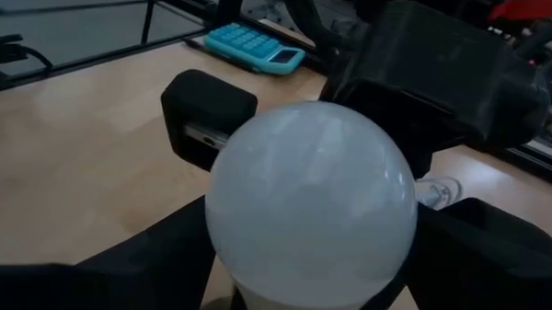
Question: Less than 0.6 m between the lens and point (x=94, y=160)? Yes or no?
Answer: Yes.

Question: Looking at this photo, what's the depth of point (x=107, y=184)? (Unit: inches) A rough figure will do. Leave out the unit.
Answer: 9

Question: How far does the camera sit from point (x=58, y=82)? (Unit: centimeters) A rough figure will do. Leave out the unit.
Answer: 31

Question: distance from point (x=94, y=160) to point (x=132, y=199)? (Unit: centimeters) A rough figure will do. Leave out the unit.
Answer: 5

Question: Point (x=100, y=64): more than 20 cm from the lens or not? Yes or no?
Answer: Yes.

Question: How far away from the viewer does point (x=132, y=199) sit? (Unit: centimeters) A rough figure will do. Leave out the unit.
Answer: 23

